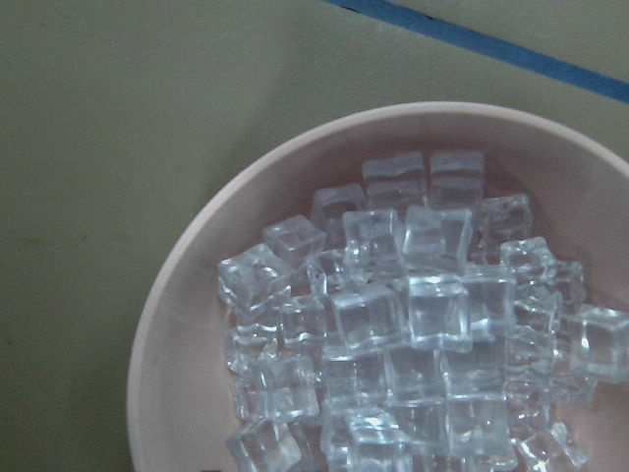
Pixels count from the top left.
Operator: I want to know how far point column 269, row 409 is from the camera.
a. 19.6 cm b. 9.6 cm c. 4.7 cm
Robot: a
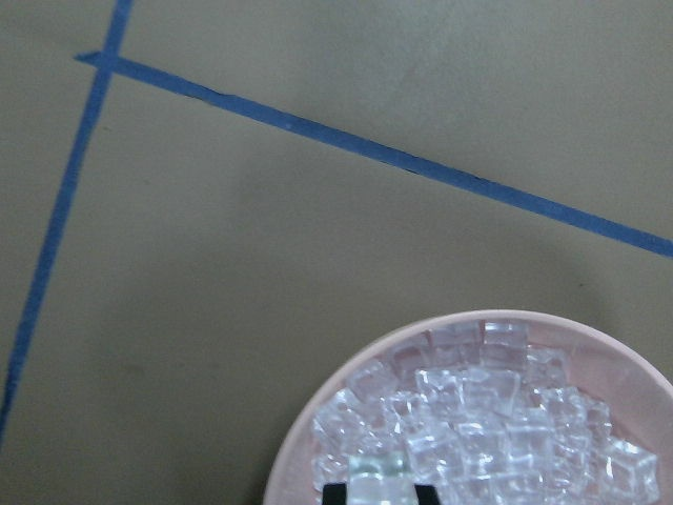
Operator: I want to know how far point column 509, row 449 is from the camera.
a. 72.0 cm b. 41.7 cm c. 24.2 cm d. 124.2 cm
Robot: c
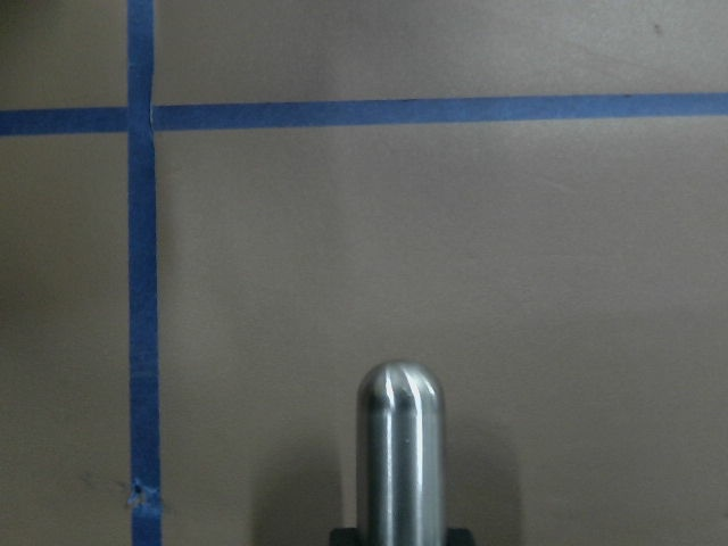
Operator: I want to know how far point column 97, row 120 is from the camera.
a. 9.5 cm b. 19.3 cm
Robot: b
